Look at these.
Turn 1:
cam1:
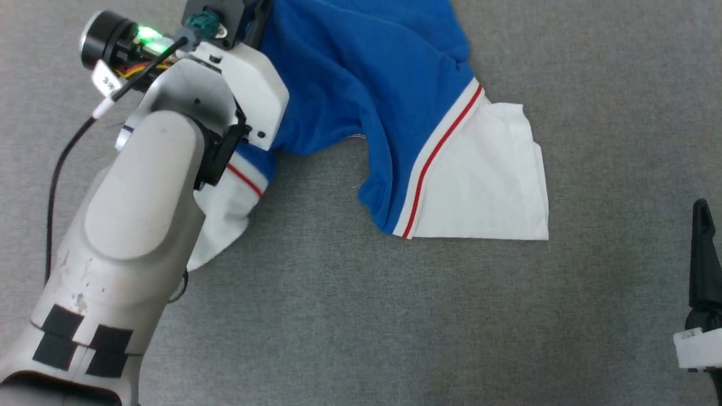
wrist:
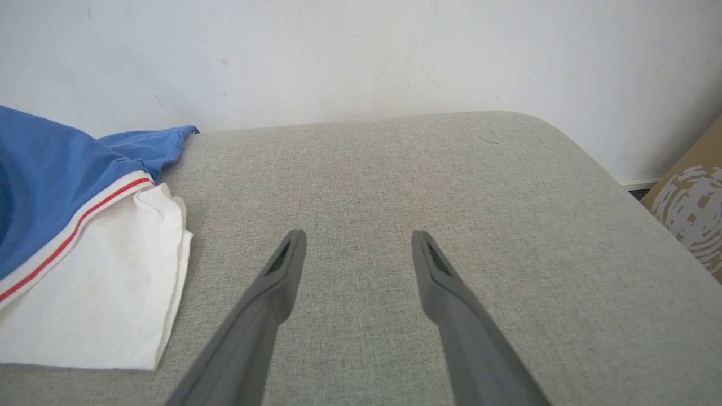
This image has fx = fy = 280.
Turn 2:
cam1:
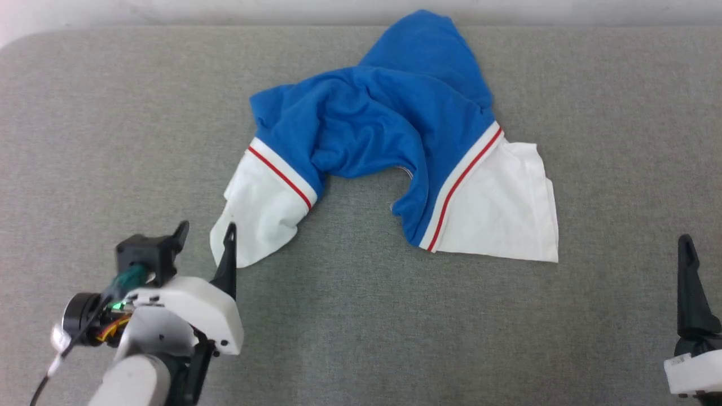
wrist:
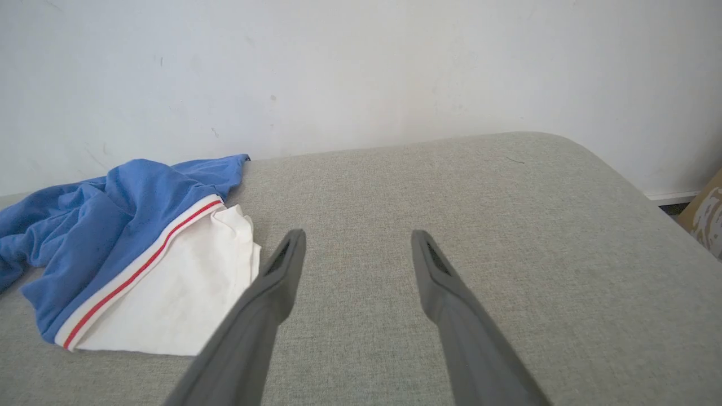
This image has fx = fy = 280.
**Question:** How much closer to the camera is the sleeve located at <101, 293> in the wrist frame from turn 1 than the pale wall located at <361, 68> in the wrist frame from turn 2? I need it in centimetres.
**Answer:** 25.5 centimeters

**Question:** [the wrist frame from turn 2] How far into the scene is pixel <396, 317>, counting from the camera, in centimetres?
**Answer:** 19.1 centimeters

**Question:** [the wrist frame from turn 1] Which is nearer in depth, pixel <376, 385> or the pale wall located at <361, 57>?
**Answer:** pixel <376, 385>

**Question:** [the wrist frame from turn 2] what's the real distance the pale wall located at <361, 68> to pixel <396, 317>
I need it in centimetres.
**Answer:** 37.2 centimeters

